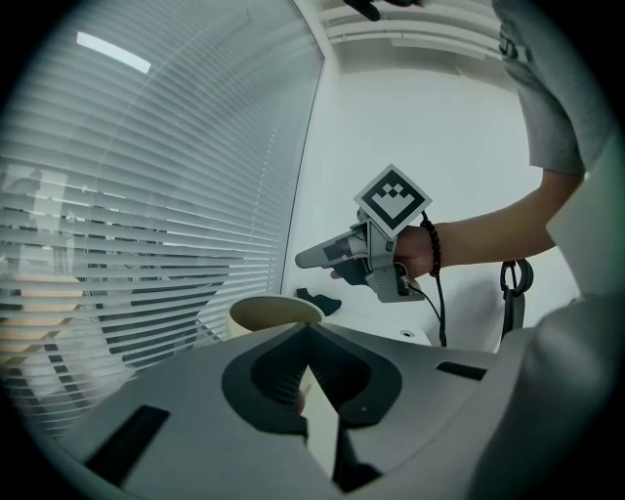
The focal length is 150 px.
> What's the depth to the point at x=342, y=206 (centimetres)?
62.1 centimetres
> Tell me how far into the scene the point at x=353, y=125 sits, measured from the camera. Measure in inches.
23.4 inches
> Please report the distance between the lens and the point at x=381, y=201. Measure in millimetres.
158 millimetres
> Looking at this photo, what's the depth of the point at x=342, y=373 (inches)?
2.7 inches
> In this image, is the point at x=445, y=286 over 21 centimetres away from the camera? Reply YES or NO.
YES
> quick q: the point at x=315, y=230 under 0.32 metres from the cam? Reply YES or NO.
NO
